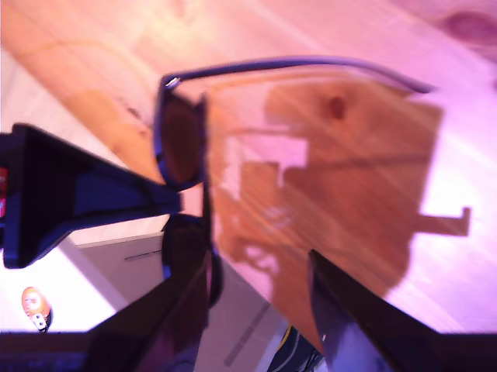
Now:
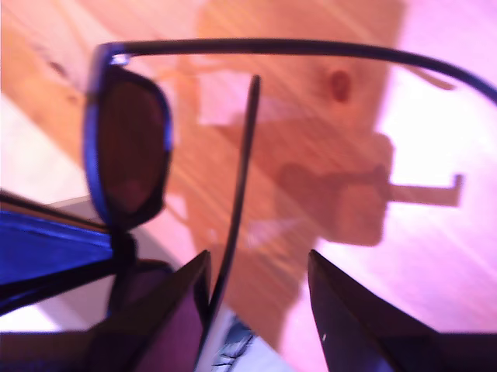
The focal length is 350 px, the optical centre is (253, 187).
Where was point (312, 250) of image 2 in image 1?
on the gripper
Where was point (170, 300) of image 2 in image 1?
on the gripper
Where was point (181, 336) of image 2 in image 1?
on the gripper
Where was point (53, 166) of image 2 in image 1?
hidden
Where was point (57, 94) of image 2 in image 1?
[131, 131]
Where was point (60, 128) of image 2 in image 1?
[132, 155]
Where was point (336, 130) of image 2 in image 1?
[338, 140]
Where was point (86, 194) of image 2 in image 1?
hidden
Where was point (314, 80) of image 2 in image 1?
[318, 104]
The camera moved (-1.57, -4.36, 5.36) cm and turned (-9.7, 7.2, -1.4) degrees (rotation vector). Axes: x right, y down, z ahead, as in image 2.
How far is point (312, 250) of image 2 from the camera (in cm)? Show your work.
Same point in image 1: it moves with the camera, so can't triangulate
Estimated depth: about 13.6 cm
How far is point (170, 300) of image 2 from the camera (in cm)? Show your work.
Same point in image 1: it moves with the camera, so can't triangulate
Estimated depth: about 9.2 cm
